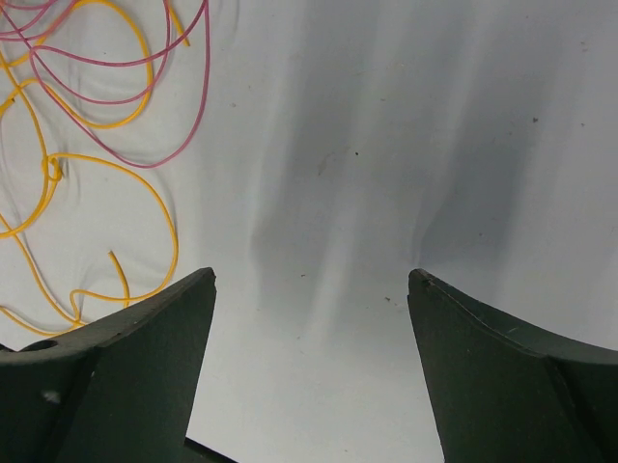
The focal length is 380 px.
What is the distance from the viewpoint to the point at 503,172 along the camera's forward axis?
134 mm

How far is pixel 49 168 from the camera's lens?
20.9cm

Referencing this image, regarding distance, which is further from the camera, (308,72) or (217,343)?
(217,343)

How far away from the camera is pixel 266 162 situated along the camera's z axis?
16.4 cm

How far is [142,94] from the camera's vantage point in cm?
17.2

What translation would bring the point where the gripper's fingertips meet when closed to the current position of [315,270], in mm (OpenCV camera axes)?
(2, 0, 21)

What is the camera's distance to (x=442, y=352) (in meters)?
0.11

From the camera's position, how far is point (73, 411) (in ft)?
0.20

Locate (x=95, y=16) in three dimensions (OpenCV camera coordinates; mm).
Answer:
(-101, -101, 173)

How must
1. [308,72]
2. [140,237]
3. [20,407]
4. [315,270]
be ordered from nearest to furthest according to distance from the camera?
[20,407] → [308,72] → [315,270] → [140,237]

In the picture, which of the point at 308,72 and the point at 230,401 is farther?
the point at 230,401

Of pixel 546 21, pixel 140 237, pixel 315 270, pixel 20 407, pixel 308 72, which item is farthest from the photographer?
pixel 140 237

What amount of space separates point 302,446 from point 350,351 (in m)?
0.07

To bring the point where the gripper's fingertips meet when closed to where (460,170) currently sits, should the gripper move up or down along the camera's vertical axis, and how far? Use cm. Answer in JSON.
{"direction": "up", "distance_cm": 4.0}

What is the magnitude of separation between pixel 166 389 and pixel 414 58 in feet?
0.44

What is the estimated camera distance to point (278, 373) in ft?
0.64

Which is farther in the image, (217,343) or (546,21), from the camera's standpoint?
(217,343)

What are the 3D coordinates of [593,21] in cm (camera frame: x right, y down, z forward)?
(8.6, -6.6, 11.5)

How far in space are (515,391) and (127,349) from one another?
78mm

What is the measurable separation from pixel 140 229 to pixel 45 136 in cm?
7.4

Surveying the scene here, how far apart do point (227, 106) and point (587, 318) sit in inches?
6.51

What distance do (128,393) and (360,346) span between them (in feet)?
0.37

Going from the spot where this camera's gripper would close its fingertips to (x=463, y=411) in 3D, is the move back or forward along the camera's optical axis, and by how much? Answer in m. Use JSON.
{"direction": "back", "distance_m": 0.055}

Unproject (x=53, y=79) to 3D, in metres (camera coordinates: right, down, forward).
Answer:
(-0.133, -0.079, 0.191)

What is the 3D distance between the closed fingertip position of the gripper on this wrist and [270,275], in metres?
0.04

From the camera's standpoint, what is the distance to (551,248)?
136 millimetres

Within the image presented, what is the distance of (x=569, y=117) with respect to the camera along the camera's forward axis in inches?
4.87
